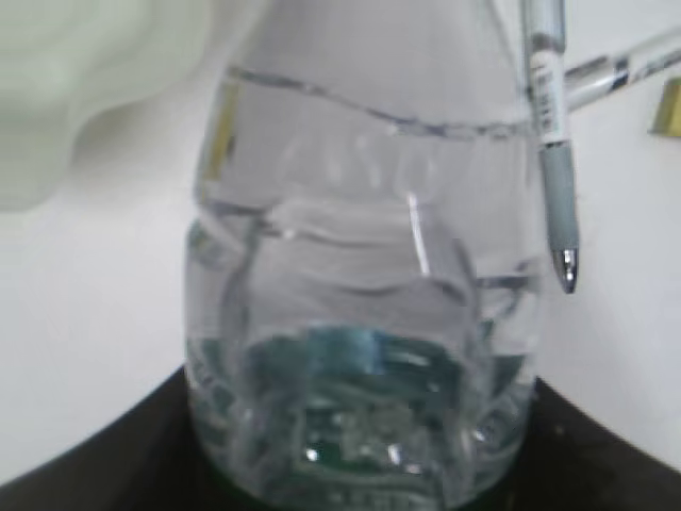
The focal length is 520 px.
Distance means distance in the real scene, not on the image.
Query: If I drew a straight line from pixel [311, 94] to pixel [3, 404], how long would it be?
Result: The distance is about 7.9 inches.
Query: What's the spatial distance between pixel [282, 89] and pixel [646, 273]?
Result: I get 6.8 inches.
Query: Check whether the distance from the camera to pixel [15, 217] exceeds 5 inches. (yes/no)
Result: yes
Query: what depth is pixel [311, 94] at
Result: 8.7 inches or so.
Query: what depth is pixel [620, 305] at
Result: It's roughly 8.9 inches from the lens.
